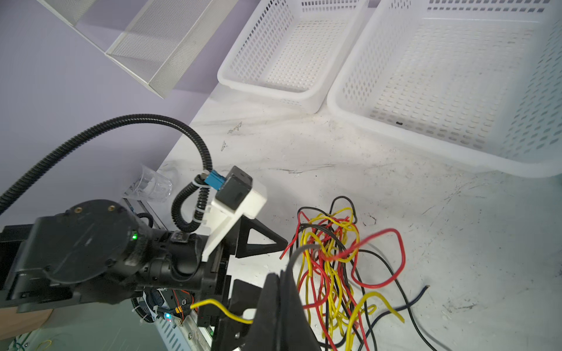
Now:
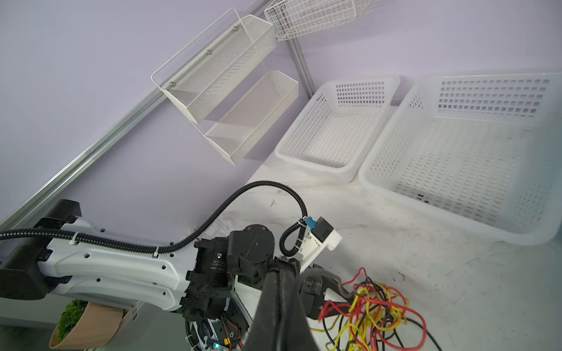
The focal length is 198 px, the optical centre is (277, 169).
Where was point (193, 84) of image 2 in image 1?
out of view
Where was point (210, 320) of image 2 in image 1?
[158, 289]
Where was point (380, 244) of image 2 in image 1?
[350, 185]
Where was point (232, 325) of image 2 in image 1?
[184, 291]
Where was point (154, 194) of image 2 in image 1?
[45, 148]
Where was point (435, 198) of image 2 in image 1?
[416, 125]
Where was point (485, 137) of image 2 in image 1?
[480, 43]
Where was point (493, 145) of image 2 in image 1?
[489, 53]
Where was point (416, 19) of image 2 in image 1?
out of view
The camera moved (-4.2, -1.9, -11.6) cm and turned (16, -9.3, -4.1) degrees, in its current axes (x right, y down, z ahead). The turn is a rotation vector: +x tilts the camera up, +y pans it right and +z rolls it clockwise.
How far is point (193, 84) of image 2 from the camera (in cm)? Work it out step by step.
Same point in image 1: out of view, so can't triangulate
Depth ≈ 58.4 cm
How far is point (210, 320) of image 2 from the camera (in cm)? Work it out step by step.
Same point in image 1: (158, 289)
Lens distortion: small, but non-square pixels can throw off triangulation
Depth ≈ 49.5 cm
